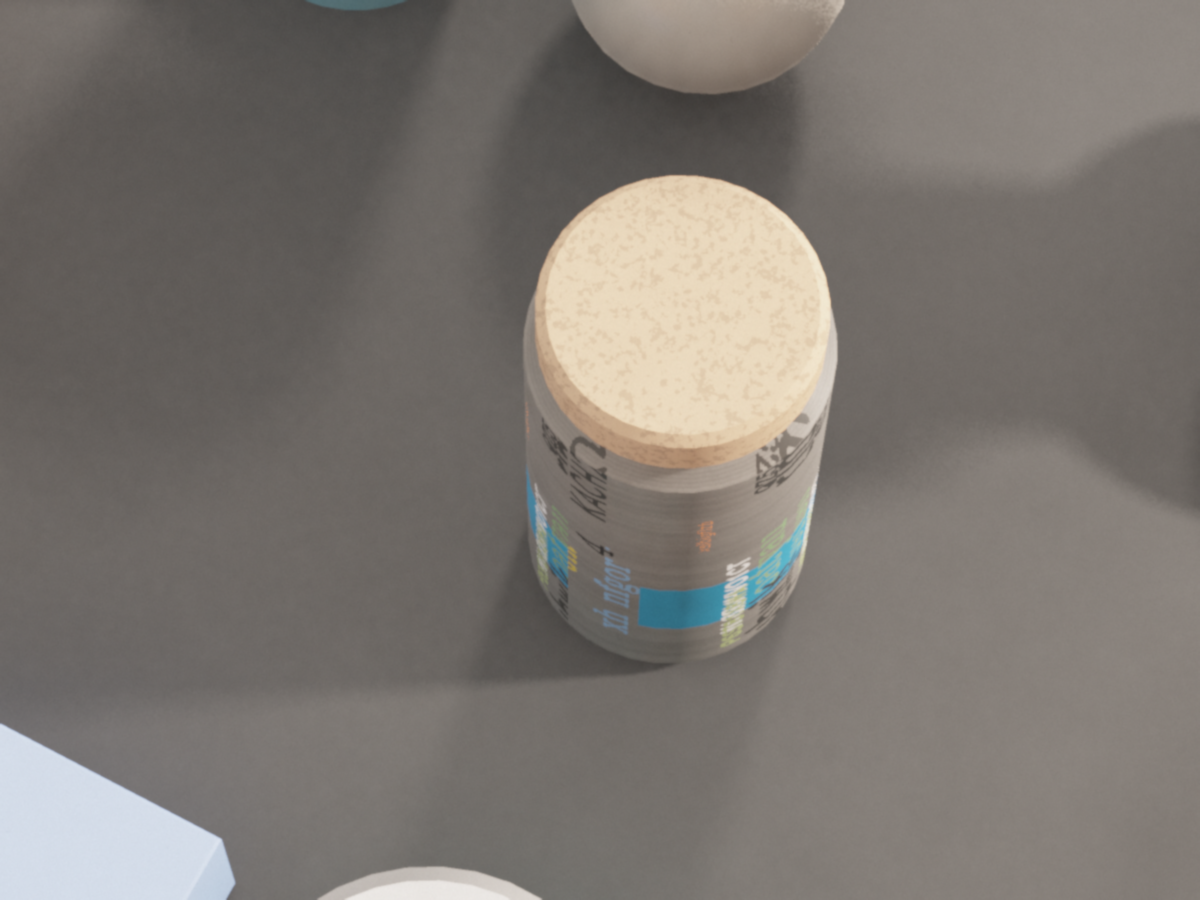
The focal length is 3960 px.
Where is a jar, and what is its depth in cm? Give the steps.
Position in the image: (675, 416)
Edge pixels: (525, 419), (826, 419)
Span in the image = 826 - 525 = 301 px
Real span ~ 6.0 cm
Distance = focal length * real span / span in the image = 3960 * 6.0 / 301 = 78.9 cm
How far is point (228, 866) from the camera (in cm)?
84.1
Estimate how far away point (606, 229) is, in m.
0.765
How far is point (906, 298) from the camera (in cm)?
90.6
